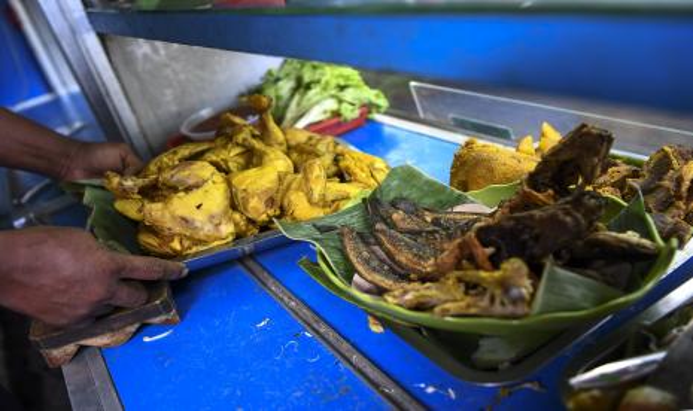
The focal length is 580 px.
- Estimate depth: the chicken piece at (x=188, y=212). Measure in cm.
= 71.0
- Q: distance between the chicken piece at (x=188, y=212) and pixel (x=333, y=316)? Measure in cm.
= 22.1
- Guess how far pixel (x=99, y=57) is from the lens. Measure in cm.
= 102.1
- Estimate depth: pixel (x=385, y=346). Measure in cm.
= 59.2
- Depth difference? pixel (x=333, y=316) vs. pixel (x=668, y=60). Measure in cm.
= 32.8
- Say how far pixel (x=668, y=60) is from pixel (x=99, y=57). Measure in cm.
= 94.7
